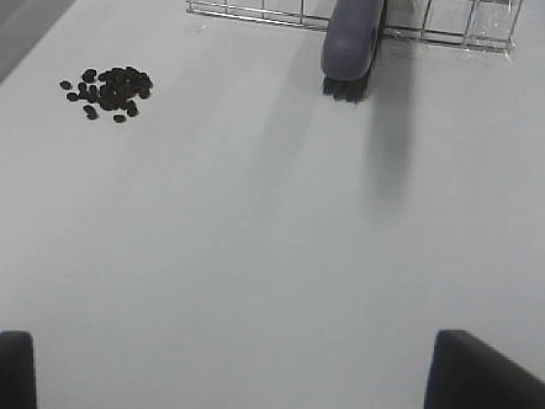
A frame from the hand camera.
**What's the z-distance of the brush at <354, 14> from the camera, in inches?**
~14.1 in

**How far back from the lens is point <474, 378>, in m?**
~0.103 m

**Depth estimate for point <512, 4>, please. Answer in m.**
~0.603 m

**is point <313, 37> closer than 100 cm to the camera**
yes

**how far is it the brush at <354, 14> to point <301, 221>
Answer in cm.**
~14.3 cm

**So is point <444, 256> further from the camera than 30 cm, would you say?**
yes

